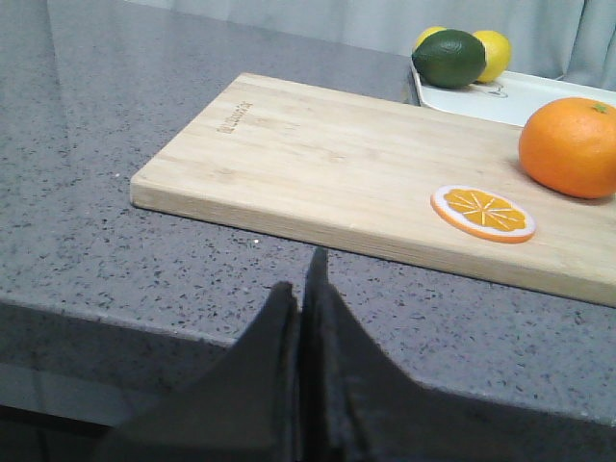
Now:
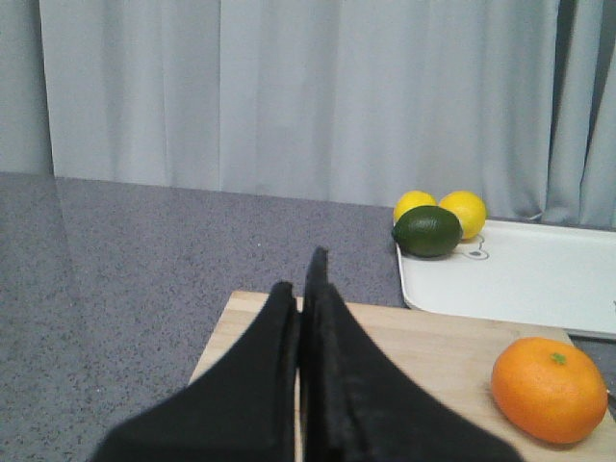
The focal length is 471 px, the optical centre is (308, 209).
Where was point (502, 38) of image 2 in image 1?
out of view
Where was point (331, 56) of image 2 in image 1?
out of view
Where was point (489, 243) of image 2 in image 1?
[508, 89]
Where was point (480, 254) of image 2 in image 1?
[499, 94]
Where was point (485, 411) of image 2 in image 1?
[508, 173]
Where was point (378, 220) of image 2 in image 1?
[394, 63]
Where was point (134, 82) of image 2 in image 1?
out of view
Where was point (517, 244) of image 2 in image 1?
[537, 93]
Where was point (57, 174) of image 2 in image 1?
out of view
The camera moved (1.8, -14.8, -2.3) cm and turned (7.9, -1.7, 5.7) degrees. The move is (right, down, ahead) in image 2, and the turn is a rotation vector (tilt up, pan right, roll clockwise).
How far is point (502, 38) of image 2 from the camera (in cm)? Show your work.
Match in image 1: out of view, so can't triangulate
Depth ≈ 67.1 cm
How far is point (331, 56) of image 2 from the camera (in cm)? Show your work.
Match in image 1: out of view, so can't triangulate
Depth ≈ 70.4 cm
